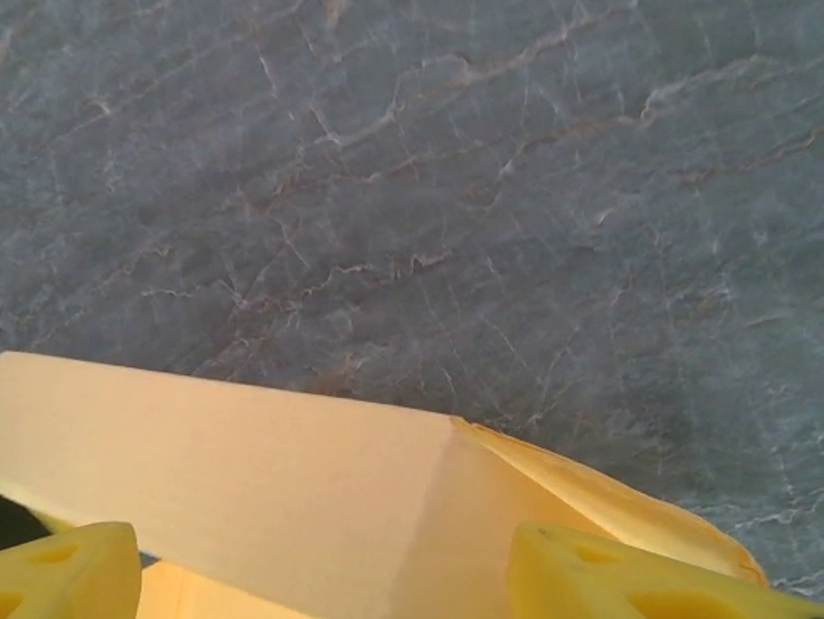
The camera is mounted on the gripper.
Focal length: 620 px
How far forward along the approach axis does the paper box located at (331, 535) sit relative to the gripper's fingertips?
About 10 millimeters, forward only.
